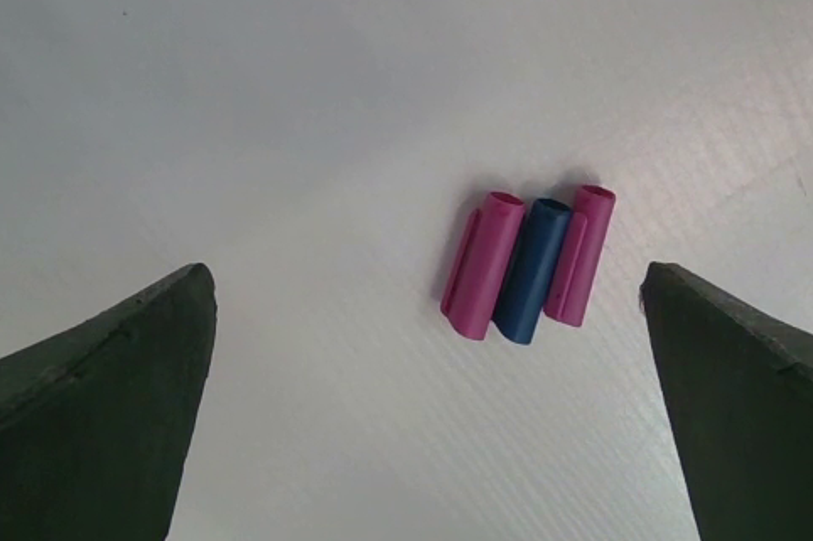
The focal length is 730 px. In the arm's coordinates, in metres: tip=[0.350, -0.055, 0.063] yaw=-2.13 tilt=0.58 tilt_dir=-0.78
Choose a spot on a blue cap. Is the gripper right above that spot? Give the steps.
Blue cap: at (547, 223)
Where the gripper would land: (406, 198)
Error right in the picture ≈ 0.038 m
Error up in the picture ≈ -0.007 m
Picture right, in the arm's axes = (cos(yaw), sin(yaw)) = (cos(-2.13), sin(-2.13)) = (-0.531, -0.848)
Picture up, in the arm's axes = (-sin(yaw), cos(yaw)) = (0.848, -0.531)
Move = error right * picture right + error up * picture up = 0.038 * (-0.531, -0.848) + (-0.007) * (0.848, -0.531) = (-0.026, -0.029) m
New position = tip + move = (0.350, -0.055) + (-0.026, -0.029) = (0.324, -0.084) m
Distance to move = sqrt((-0.026)^2 + (-0.029)^2) = 0.039 m
Lined up (within 0.02 m)? 0.039 >= 0.02, so no
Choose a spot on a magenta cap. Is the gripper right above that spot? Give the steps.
Magenta cap: at (491, 228)
Where the gripper would land: (406, 198)
Error right in the picture ≈ 0.023 m
Error up in the picture ≈ -0.007 m
Picture right, in the arm's axes = (cos(yaw), sin(yaw)) = (cos(-2.13), sin(-2.13)) = (-0.531, -0.848)
Picture up, in the arm's axes = (-sin(yaw), cos(yaw)) = (0.848, -0.531)
Move = error right * picture right + error up * picture up = 0.023 * (-0.531, -0.848) + (-0.007) * (0.848, -0.531) = (-0.018, -0.016) m
New position = tip + move = (0.350, -0.055) + (-0.018, -0.016) = (0.332, -0.071) m
Distance to move = sqrt((-0.018)^2 + (-0.016)^2) = 0.024 m
Lined up (within 0.02 m)? 0.024 >= 0.02, so no
